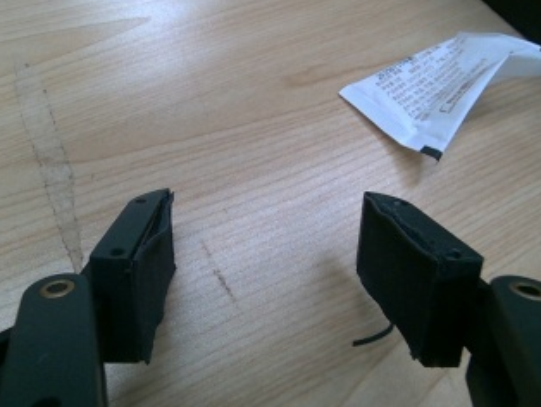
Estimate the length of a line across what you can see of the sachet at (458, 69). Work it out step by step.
Actual size ~ 5.8 cm
Edge pixels: (383, 130), (503, 34)
Size in pixels = sqrt((503 - 383)**2 + (130 - 34)**2) = 154 px
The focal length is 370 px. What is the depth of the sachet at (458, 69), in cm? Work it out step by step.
Distance from the camera = focal length * actual size / size in pixels = 370 * 5.8 / 154 = 13.9 cm
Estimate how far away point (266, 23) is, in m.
0.157
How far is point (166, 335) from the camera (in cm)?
9.9
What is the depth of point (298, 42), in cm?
15.3
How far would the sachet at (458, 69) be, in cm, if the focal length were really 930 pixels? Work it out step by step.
Distance from the camera = focal length * actual size / size in pixels = 930 * 5.8 / 154 = 35.0 cm
